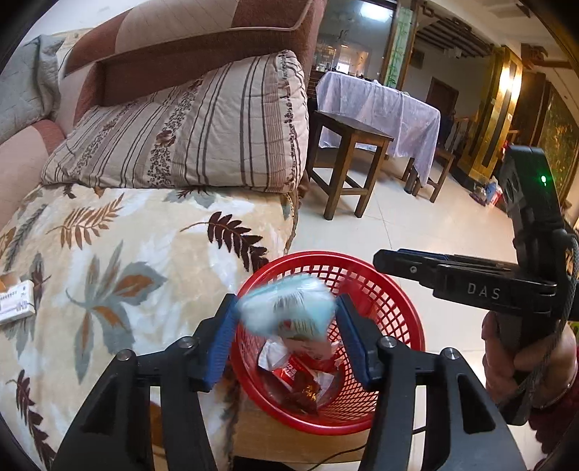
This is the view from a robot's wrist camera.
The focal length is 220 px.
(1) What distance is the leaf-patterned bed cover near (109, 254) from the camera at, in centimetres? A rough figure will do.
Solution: roughly 22 centimetres
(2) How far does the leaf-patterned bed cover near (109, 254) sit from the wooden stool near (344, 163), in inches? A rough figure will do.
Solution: roughly 36 inches
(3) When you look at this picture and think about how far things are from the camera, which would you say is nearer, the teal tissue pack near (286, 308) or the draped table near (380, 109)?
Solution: the teal tissue pack
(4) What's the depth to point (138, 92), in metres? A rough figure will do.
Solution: roughly 0.45 metres
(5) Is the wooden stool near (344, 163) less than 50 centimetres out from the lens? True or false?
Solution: false
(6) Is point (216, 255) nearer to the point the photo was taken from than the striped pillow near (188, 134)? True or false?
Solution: true
